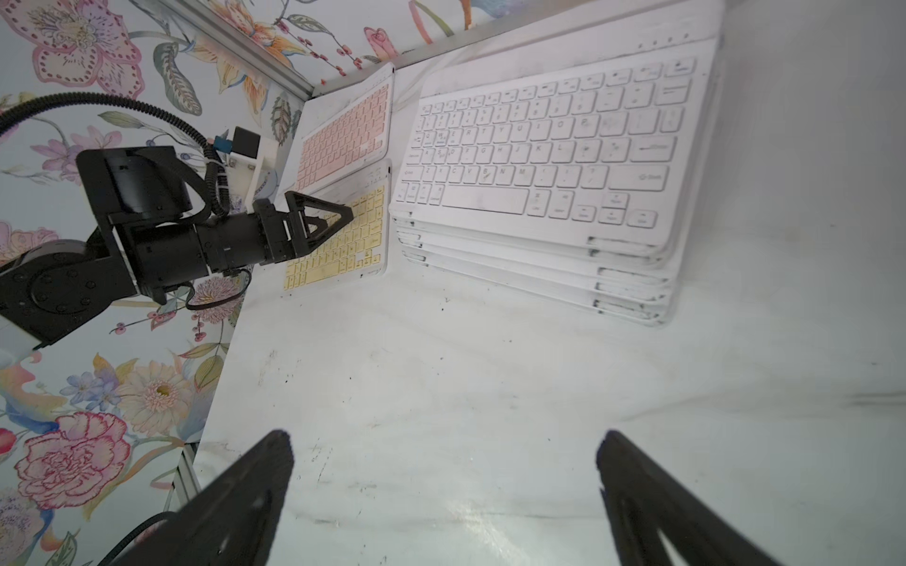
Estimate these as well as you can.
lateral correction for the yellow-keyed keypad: left
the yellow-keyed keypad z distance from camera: 0.433 meters
